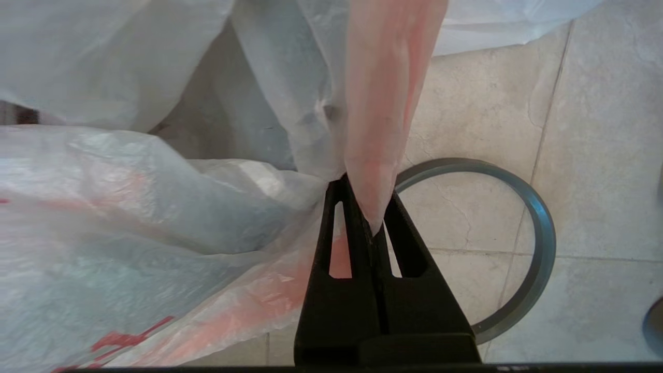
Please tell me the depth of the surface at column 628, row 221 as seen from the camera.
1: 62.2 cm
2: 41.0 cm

2: 41.0 cm

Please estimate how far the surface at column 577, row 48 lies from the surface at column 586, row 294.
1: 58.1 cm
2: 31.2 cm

2: 31.2 cm

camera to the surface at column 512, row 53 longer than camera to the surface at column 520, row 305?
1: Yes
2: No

2: No

